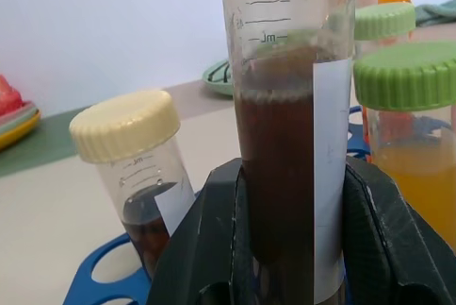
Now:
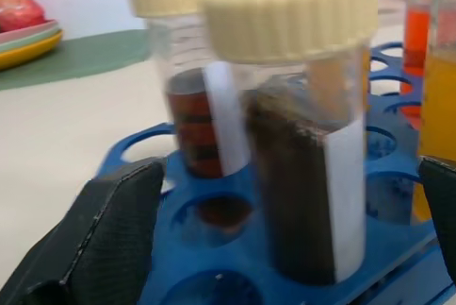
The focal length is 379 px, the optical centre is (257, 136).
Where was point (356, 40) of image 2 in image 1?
moved
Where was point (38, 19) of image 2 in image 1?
[14, 104]
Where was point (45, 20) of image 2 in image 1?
[22, 103]
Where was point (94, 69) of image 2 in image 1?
[73, 150]
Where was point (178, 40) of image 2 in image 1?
[127, 177]
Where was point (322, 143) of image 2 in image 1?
moved
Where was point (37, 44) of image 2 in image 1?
[14, 130]
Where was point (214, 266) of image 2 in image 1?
out of view
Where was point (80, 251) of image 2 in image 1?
on the gripper
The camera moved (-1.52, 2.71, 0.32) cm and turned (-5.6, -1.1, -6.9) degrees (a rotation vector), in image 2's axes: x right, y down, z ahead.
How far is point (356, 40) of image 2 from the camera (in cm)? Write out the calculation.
In image 1: it moved, so can't triangulate
Estimated depth ≈ 6.7 cm
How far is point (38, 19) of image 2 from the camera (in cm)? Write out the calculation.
In image 1: (14, 104)
Lens distortion: small
Without the rotation = (14, 104) rotated by (5.6, 1.1, 6.9) degrees = (28, 38)
Shift in y = 38 - 19 = 19 px
Pixels from centre = 38 - 136 = -98 px
Depth = (focal length · move down - pixels from centre · move ahead) / shift = (379 · 2.71 - (-98) · 0.32) / 19 = (1027.09 - (-31.36)) / 19 = 1058.45 / 19 = 55.7 cm
